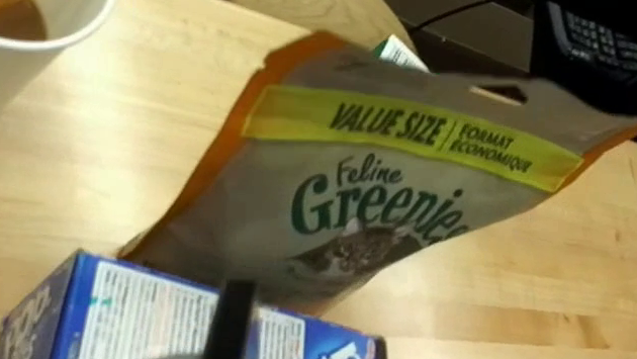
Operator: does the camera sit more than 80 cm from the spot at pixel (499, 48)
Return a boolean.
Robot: true
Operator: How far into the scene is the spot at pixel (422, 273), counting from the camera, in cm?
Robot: The camera is 48.4 cm from the spot at pixel (422, 273).
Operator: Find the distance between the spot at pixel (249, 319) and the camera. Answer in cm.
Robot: The depth is 13.6 cm.
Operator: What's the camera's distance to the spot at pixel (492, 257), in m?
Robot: Somewhere near 0.534 m.
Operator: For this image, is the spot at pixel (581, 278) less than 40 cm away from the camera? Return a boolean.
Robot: false
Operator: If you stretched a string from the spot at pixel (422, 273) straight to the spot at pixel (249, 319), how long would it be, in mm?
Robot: I'd say 359 mm.
